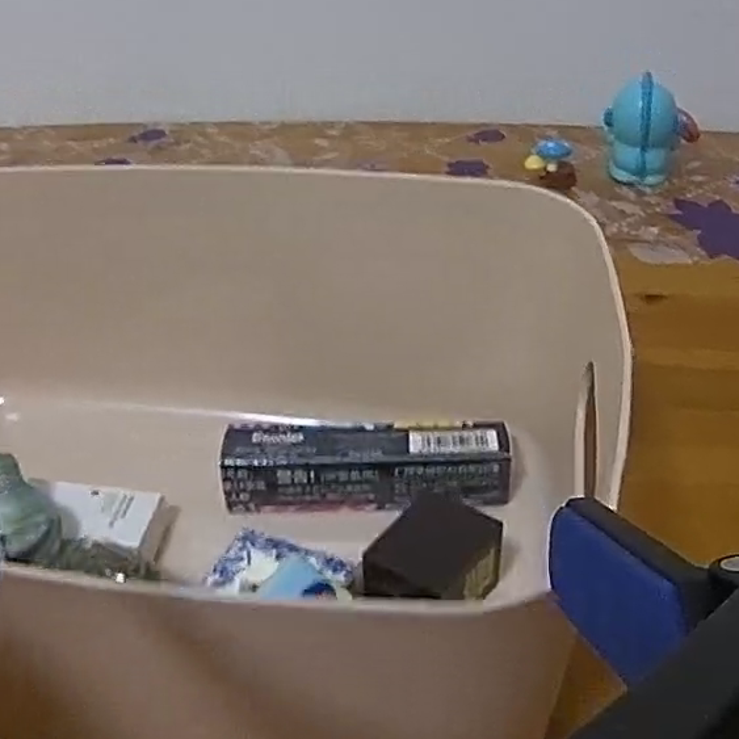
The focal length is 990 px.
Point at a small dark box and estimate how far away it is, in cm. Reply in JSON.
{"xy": [436, 549], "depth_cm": 31.6}
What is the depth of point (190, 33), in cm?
71.4
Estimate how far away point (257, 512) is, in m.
0.382
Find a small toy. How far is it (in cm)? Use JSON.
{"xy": [639, 127], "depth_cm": 58.2}
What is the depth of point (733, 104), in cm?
66.2
